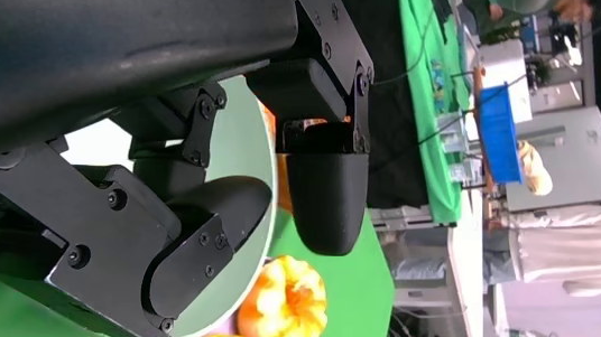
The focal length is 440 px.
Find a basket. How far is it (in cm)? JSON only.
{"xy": [496, 110], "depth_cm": 116.9}
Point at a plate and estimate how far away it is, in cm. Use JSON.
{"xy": [241, 147], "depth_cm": 37.5}
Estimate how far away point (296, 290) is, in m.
0.441
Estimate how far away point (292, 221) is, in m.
0.527
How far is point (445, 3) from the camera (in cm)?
131.3
